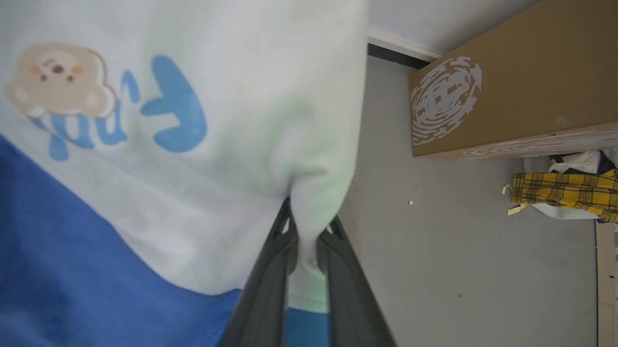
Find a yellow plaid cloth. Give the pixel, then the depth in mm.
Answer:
(565, 193), 695 mm

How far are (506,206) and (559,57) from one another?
59.2 centimetres

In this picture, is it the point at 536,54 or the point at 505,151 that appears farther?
the point at 505,151

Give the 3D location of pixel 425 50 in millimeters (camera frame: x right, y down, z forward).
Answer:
(323, -332, 644)

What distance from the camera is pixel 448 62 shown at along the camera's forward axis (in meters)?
0.585

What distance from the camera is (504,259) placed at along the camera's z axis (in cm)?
78.6

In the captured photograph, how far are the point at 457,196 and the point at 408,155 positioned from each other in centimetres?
22.5

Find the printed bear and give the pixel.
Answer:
(58, 79)

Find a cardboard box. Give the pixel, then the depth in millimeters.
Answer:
[521,86], 440 millimeters

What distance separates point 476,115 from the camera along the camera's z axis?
51.9 cm

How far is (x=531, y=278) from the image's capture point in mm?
833

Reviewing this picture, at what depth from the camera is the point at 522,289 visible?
81.0 centimetres

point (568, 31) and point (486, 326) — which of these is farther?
point (486, 326)

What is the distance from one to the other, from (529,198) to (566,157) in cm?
16.3

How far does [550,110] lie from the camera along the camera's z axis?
0.398 m

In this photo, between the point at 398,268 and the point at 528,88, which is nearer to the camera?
the point at 528,88

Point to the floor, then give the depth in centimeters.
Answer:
(458, 241), 71.3 centimeters

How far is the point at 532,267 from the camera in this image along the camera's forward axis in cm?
84.0

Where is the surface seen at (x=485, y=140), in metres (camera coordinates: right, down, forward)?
(0.383, -0.067, 0.501)

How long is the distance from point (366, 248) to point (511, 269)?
610 mm

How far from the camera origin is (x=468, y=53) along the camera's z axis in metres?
0.538
